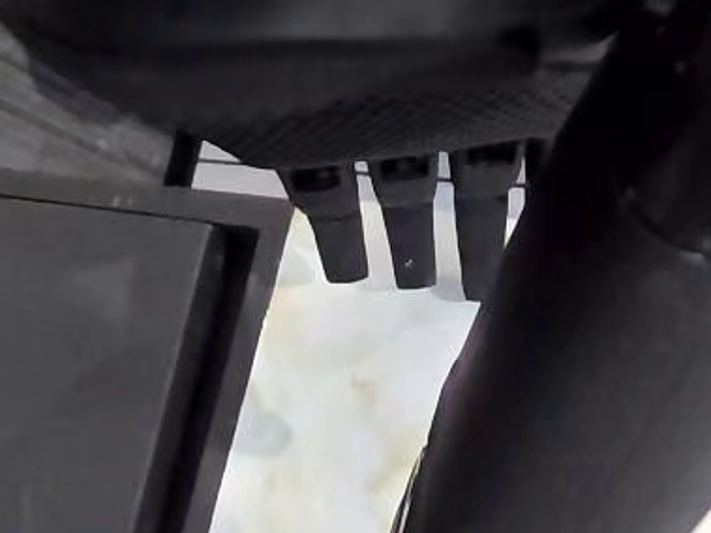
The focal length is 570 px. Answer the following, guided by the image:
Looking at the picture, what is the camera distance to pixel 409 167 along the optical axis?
0.418ft

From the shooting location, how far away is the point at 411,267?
0.542ft

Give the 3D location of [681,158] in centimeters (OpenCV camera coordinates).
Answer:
(2.4, -0.8, 4.0)

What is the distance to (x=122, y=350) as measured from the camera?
10.66 inches

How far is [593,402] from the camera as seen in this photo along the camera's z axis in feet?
0.15

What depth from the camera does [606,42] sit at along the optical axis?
0.05 metres

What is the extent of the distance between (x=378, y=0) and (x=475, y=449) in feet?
0.14

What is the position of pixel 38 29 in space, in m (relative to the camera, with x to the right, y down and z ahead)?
(-0.024, -0.018, 0.052)

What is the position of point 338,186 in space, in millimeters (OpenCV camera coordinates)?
(-3, -17, 133)

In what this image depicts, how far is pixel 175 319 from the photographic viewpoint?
0.26m

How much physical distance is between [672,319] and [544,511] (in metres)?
0.02

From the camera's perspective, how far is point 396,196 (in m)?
0.14

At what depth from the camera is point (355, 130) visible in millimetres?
75

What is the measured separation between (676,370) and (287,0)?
43mm

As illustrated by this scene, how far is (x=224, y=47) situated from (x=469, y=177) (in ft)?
0.26

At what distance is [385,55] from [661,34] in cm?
2.3

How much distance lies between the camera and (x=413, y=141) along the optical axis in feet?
0.26
